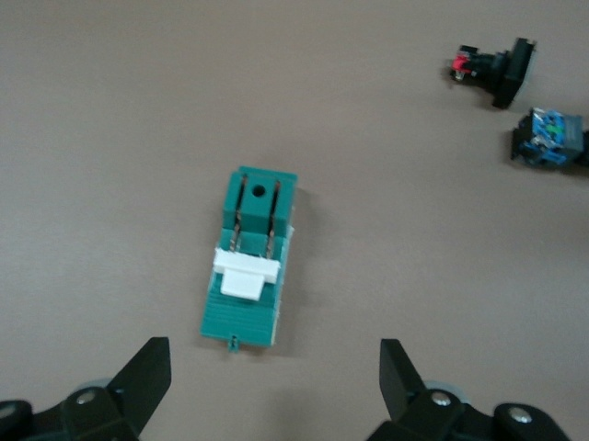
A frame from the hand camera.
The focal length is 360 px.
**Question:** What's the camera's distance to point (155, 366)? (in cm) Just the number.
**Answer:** 13.6

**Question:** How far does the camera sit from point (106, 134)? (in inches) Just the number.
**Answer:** 11.4

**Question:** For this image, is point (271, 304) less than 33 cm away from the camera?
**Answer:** yep

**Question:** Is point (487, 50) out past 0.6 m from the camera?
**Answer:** nope

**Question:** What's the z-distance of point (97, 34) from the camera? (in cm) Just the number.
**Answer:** 32.8

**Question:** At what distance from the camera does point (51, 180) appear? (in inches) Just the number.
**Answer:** 10.8

